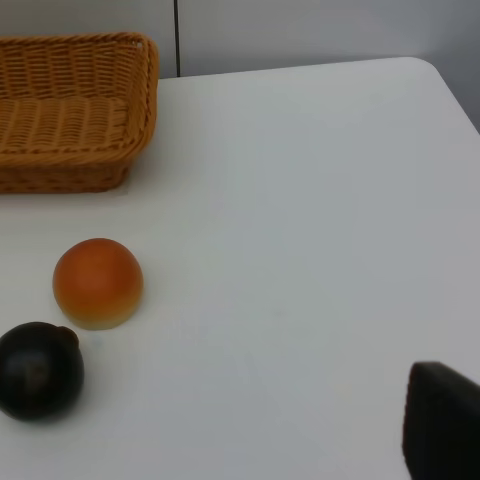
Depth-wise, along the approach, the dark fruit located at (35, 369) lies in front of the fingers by 8.5 in.
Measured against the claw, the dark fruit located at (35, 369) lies left.
